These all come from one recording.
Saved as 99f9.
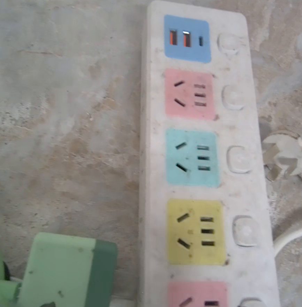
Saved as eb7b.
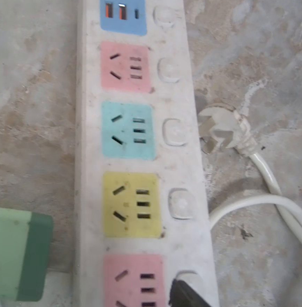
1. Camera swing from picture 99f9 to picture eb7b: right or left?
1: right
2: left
1
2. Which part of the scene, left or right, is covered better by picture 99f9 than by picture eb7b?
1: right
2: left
2
